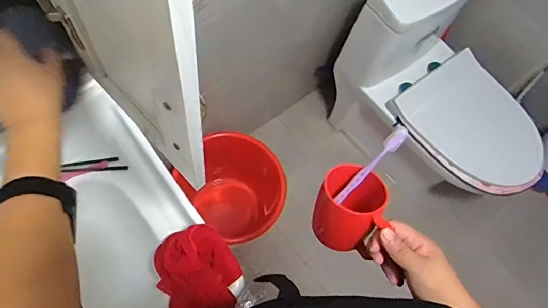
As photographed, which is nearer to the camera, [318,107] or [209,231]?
[209,231]

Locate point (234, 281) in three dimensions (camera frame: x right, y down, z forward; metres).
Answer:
(-0.071, 0.218, 0.698)

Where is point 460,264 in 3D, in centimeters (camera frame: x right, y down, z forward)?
(79.9, 48.1, 189.9)

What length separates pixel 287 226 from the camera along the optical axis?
1.614 meters

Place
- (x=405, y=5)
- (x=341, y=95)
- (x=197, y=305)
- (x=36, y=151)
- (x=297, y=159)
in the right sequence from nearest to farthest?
1. (x=36, y=151)
2. (x=197, y=305)
3. (x=405, y=5)
4. (x=341, y=95)
5. (x=297, y=159)

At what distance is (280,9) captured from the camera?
143.1 centimetres

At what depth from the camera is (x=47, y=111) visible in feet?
1.462

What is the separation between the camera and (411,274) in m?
0.500

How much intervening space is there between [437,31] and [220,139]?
803 mm

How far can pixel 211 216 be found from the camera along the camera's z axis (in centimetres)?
147.9

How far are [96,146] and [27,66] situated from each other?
0.341m

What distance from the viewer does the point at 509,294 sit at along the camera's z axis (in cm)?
185.6

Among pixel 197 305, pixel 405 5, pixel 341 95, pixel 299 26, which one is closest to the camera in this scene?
pixel 197 305

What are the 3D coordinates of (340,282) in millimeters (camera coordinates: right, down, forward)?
(239, 478, 1573)

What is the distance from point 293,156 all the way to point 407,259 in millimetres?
1298

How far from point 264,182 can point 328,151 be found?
450mm

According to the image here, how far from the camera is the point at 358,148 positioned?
1747mm

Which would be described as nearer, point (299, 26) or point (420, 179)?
point (299, 26)

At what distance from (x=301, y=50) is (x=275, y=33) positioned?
11.4 cm

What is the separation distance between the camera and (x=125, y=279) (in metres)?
0.793

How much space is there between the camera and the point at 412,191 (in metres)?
1.840

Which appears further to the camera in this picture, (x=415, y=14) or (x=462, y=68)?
(x=462, y=68)

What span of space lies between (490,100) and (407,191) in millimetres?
514
